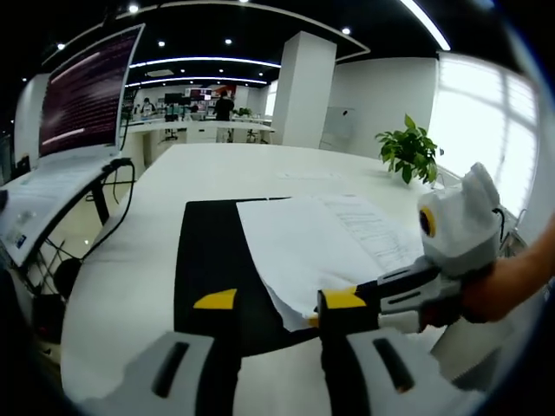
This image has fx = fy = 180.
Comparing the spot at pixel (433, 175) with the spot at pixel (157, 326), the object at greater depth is the spot at pixel (433, 175).
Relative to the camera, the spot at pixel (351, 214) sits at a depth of 39.6 cm.
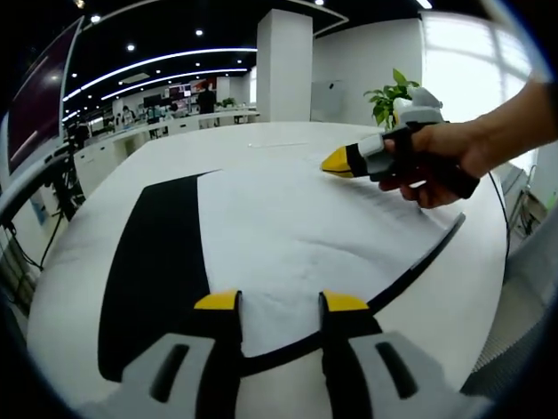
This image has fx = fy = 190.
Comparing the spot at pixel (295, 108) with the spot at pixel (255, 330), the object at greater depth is the spot at pixel (295, 108).
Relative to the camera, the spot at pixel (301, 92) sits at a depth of 258.1 cm.
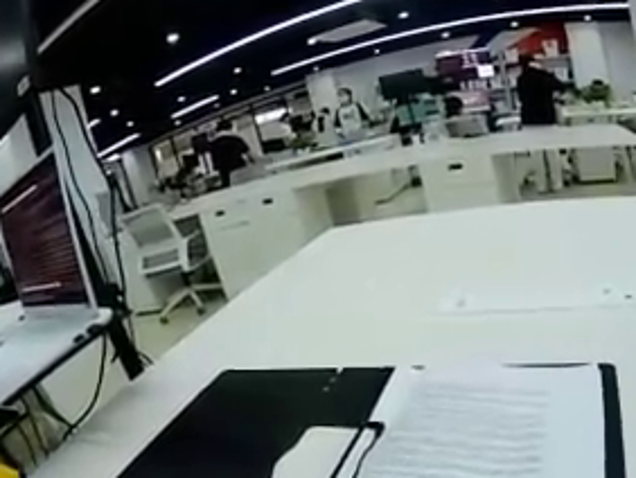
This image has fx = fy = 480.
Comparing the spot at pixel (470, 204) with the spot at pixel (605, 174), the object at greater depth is the spot at pixel (605, 174).
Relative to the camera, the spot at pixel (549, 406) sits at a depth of 34.9 cm.
